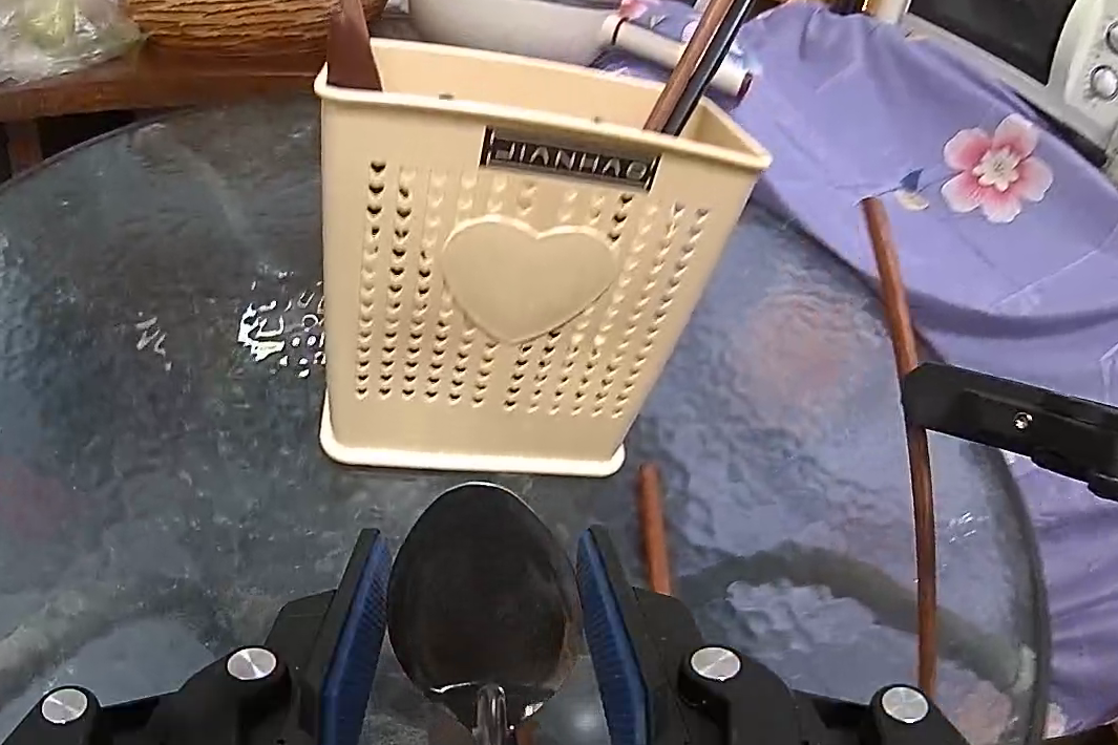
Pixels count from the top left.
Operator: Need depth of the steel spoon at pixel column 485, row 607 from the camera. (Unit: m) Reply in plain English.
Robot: The steel spoon at pixel column 485, row 607 appears at a camera distance of 0.107 metres.
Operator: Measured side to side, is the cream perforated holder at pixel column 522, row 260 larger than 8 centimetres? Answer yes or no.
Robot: yes
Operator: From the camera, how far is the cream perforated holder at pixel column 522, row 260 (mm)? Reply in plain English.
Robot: The camera sees the cream perforated holder at pixel column 522, row 260 at a depth of 202 millimetres.
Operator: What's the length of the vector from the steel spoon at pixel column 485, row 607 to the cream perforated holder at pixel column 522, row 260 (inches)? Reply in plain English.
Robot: The actual distance between the steel spoon at pixel column 485, row 607 and the cream perforated holder at pixel column 522, row 260 is close to 4.9 inches.
